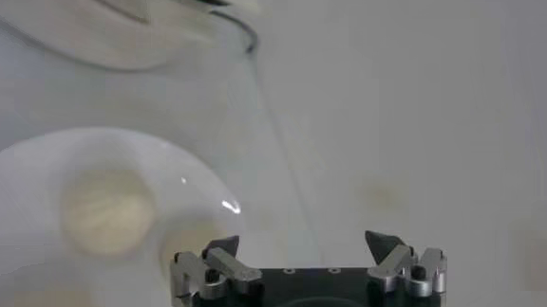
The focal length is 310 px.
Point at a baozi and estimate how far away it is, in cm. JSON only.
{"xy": [108, 209], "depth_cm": 30.1}
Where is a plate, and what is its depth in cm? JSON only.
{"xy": [22, 169], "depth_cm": 24.8}
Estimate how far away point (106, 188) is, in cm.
30.5
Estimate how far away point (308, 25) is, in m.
0.573
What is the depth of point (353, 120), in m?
0.536
